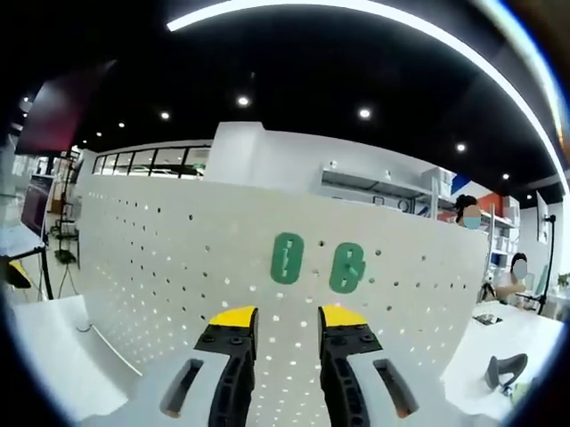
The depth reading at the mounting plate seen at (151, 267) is 178 mm.
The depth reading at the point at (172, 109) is 2644 mm.
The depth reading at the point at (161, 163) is 3460 mm.
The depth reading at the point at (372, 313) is 146 mm.
